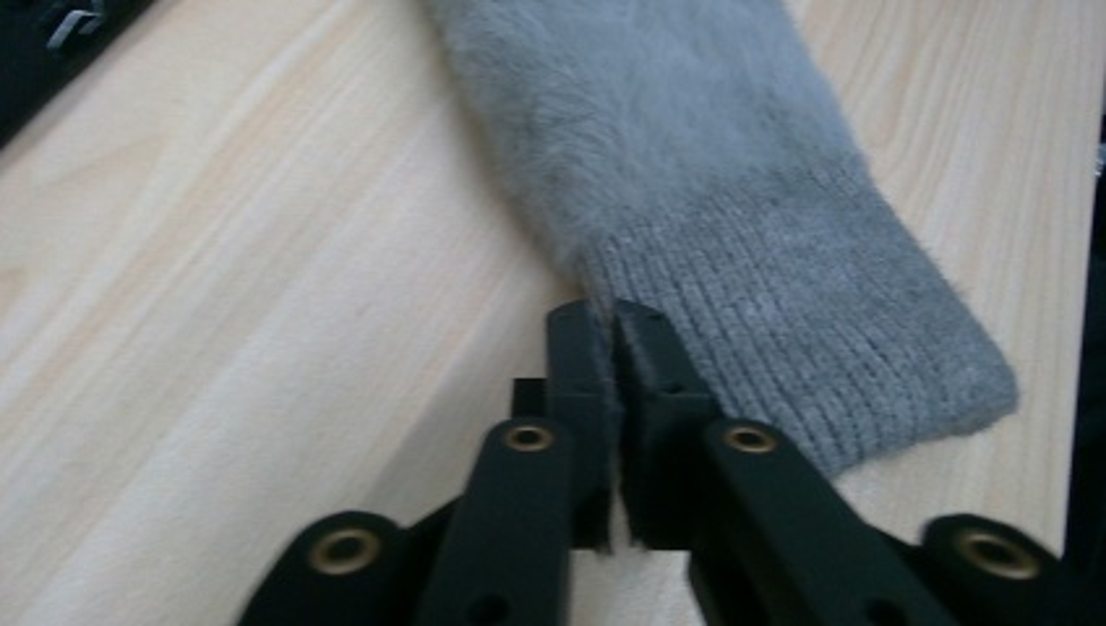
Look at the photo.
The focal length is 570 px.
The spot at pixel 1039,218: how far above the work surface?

0.0 cm

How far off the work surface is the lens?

12.6 cm

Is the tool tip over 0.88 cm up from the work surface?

yes

